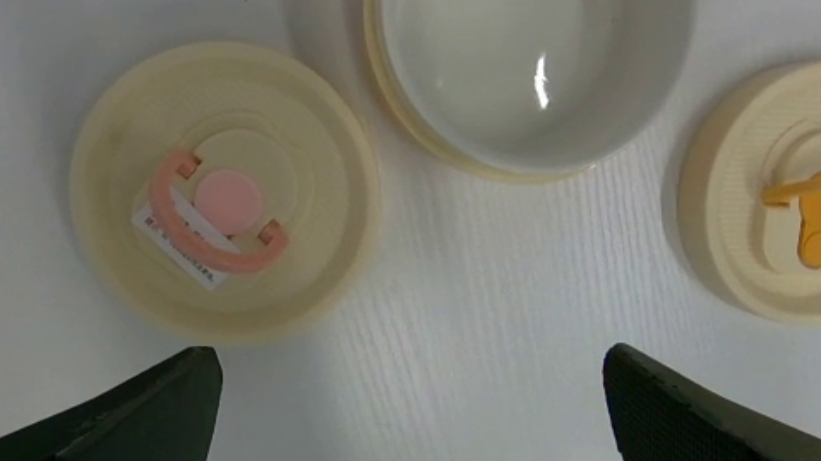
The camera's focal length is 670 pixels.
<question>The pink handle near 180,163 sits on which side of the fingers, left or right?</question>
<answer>Looks like left.</answer>
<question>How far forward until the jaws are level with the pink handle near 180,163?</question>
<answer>Estimated 10.7 centimeters.</answer>
